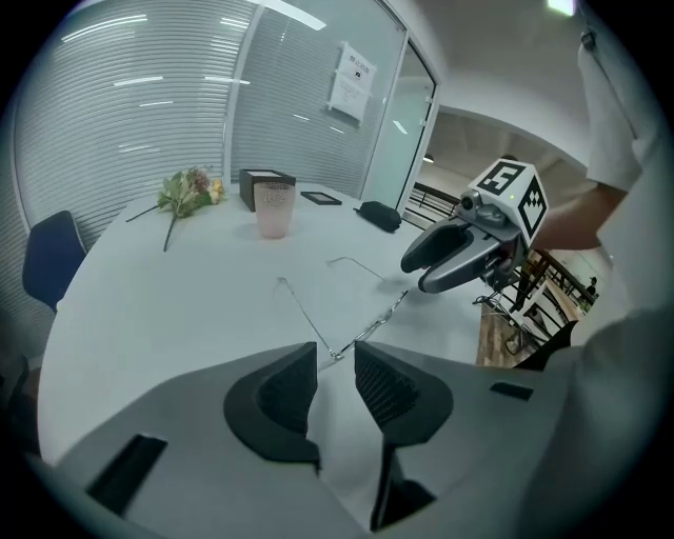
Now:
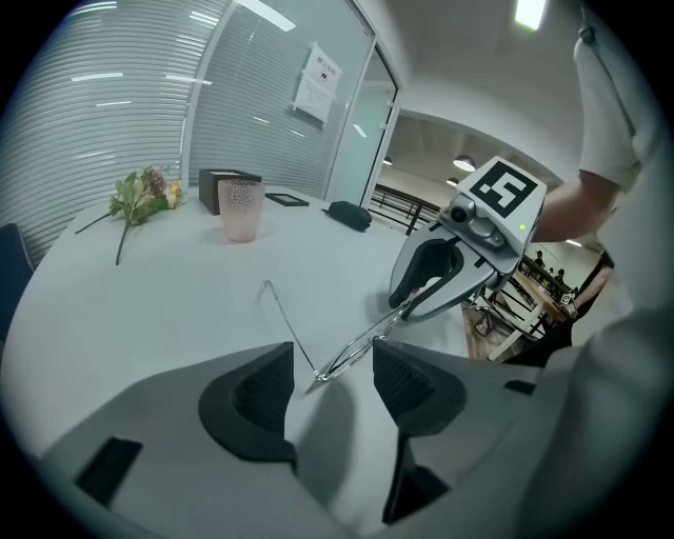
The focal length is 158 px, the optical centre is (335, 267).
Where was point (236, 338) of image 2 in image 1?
[258, 320]
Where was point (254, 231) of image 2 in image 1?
[285, 229]
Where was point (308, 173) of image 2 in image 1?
[344, 171]
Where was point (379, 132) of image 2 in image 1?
[419, 129]
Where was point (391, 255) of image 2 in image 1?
hidden
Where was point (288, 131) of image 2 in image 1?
[324, 129]
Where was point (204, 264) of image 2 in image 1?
[240, 256]
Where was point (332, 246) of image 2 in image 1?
[358, 247]
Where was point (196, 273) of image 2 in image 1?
[232, 263]
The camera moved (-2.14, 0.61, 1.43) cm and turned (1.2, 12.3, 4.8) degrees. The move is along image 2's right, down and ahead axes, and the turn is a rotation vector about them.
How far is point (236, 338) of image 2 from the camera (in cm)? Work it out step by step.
Same point in image 1: (258, 320)
Lens distortion: too large to triangulate
Estimated depth ≈ 12.0 cm
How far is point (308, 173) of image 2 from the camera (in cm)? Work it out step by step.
Same point in image 1: (344, 171)
Lens distortion: too large to triangulate
Estimated depth ≈ 108.3 cm
